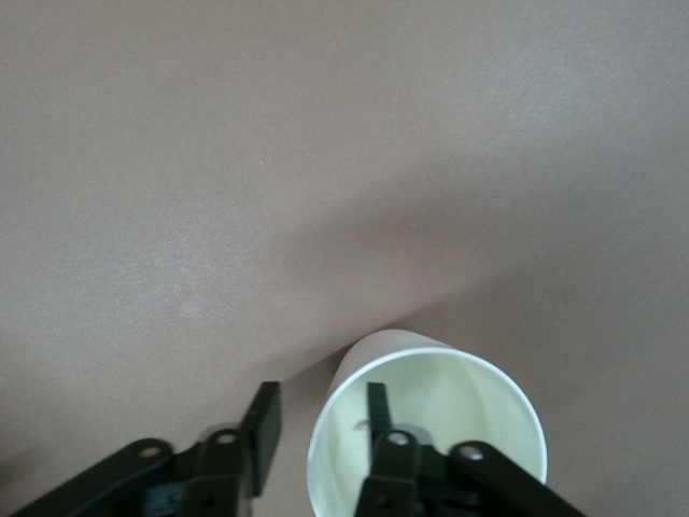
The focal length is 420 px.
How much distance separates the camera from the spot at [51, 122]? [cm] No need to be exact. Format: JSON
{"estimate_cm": 20}
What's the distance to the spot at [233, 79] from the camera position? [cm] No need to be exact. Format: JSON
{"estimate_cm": 21}
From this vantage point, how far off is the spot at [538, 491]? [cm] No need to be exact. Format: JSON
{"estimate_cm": 10}
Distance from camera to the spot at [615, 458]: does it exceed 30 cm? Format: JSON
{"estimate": false}
